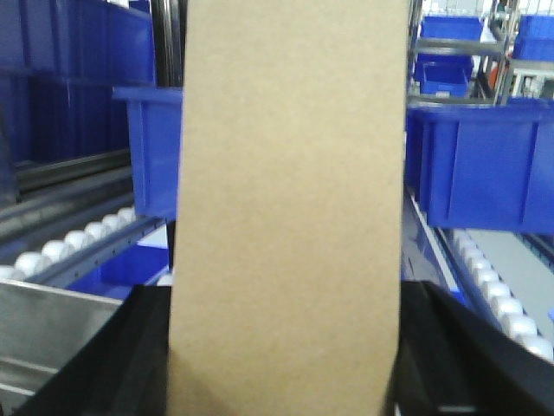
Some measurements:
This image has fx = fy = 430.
Where along the depth axis is the point at x=248, y=324, counting from the camera?
a) 3.6 inches
b) 1.7 inches
a)
Tell me the distance between the point at x=40, y=88 and the point at x=487, y=300.
a) 3.7 inches
b) 15.2 inches
c) 7.5 inches
d) 31.0 inches
d)
How far off is the point at x=40, y=88 from whoever took this picture?
a) 30.7 inches
b) 59.4 inches
a)
what depth is the point at x=353, y=312 at
a) 5.7 inches
b) 3.6 inches
b)
Of the point at x=518, y=144 and the point at x=515, y=353, which lies nearer to the camera?
a) the point at x=518, y=144
b) the point at x=515, y=353
b)
Check the photo: how much farther is the point at x=487, y=300 than the point at x=241, y=379?
a) 14.3 inches
b) 1.6 inches
c) 6.9 inches
d) 3.3 inches
a)
